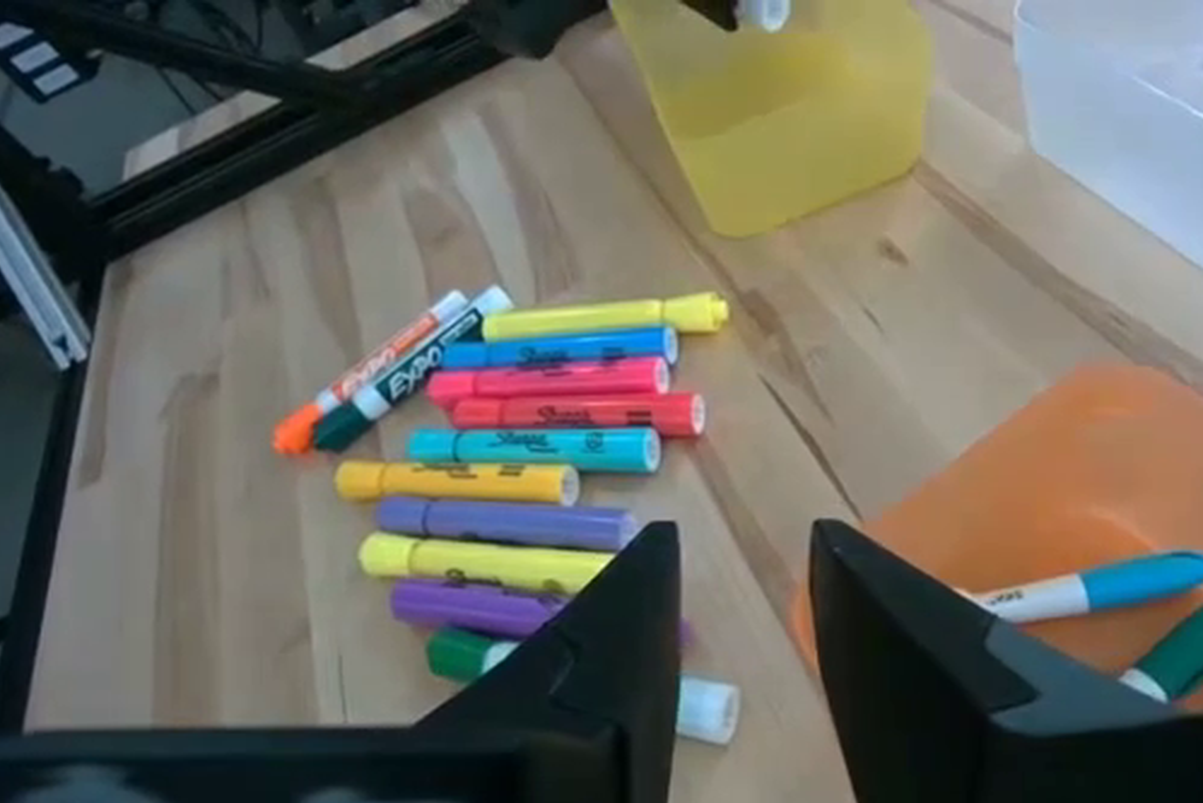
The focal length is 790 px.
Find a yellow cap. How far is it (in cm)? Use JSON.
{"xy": [697, 312], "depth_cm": 36.3}
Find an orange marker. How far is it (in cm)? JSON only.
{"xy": [295, 430], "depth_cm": 39.5}
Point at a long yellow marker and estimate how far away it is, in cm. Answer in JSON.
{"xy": [553, 570], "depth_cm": 30.0}
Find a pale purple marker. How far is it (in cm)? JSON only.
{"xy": [596, 529], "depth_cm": 30.8}
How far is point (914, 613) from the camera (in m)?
0.08
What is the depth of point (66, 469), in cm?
45.9
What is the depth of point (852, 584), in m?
0.09
